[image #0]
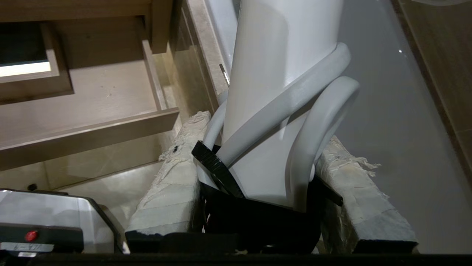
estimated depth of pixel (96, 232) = 69 cm
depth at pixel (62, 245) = 66 cm
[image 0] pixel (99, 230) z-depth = 70 cm
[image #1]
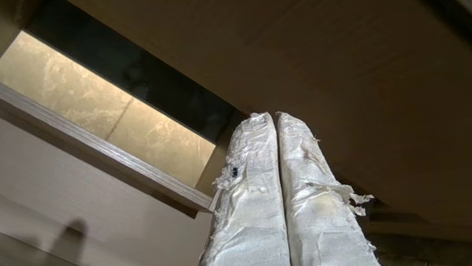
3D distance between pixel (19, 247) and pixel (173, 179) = 24 cm
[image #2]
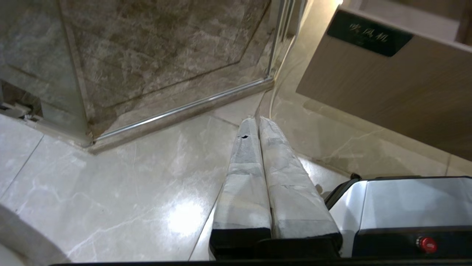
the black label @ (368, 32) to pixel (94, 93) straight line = 71 cm
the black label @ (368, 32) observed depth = 30 cm
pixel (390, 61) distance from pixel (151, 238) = 63 cm
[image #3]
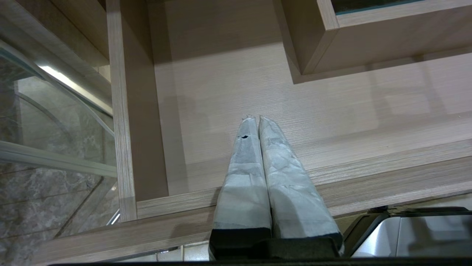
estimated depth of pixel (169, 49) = 40 cm
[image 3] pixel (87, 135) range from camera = 39 cm
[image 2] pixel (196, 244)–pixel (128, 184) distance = 24 cm
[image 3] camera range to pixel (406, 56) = 39 cm
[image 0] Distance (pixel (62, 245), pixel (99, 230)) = 10 cm
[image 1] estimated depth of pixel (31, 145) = 56 cm
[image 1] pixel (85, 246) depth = 57 cm
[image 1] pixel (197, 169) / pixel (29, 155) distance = 27 cm
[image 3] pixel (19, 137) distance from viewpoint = 26 cm
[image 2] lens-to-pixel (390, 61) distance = 33 cm
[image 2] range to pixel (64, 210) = 63 cm
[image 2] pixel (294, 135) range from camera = 72 cm
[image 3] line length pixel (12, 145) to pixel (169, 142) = 18 cm
